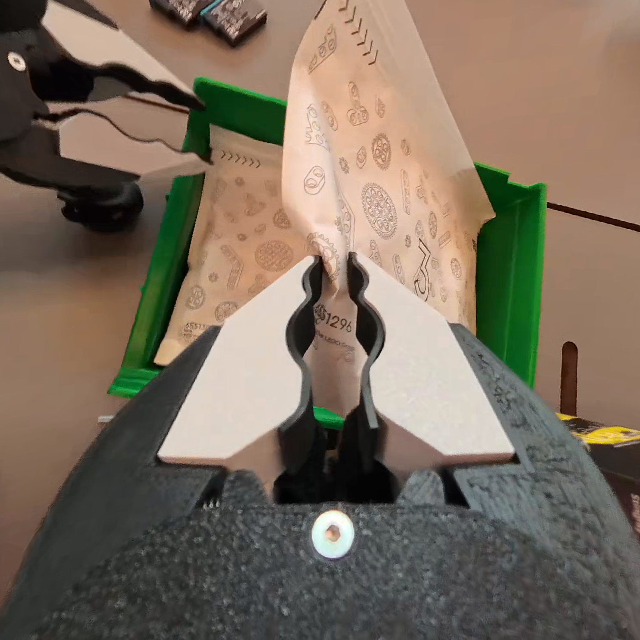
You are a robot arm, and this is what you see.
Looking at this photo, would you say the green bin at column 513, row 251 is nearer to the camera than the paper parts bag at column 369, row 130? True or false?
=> false
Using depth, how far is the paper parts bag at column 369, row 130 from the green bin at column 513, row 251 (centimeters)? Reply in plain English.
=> The actual distance between the paper parts bag at column 369, row 130 and the green bin at column 513, row 251 is close to 18.8 centimeters.
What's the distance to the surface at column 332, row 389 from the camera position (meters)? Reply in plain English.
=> The depth of the surface at column 332, row 389 is 0.180 meters.
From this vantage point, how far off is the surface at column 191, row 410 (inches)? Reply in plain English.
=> Along the camera's viewing axis, the surface at column 191, row 410 is 3.0 inches out.
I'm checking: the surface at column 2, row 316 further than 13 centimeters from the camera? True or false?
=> true
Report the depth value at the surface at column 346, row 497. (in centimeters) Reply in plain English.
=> Relative to the camera, the surface at column 346, row 497 sits at a depth of 30.1 centimeters.
